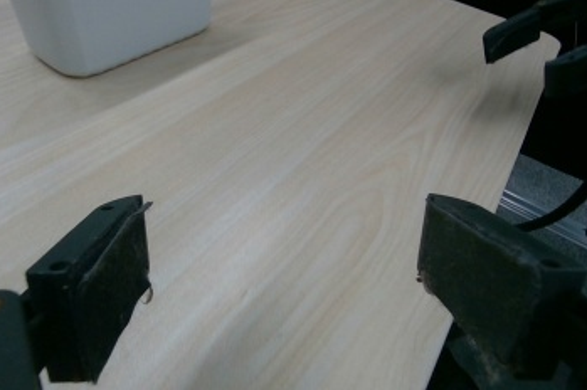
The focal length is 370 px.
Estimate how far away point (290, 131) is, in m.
0.248
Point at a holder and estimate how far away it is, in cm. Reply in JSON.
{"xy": [108, 26], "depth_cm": 24.2}
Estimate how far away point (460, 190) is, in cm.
23.1
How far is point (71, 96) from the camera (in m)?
0.243
